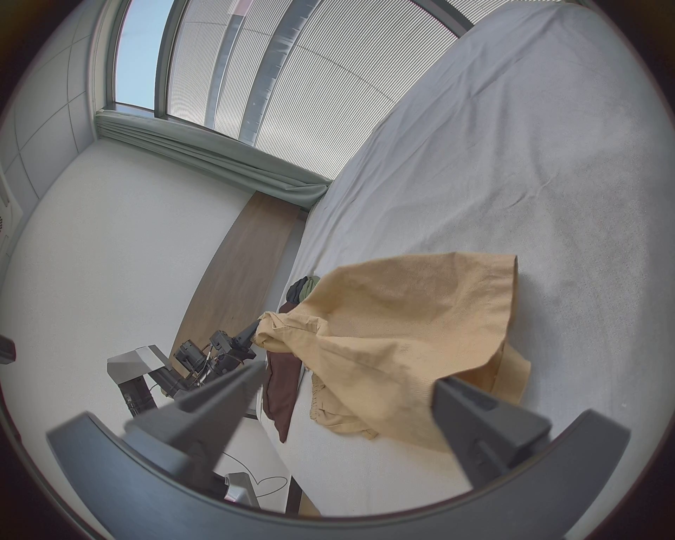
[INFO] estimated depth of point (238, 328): 88.4 cm
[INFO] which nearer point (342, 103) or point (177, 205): point (342, 103)
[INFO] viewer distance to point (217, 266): 96.4 cm
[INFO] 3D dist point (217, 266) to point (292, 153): 90.6 cm
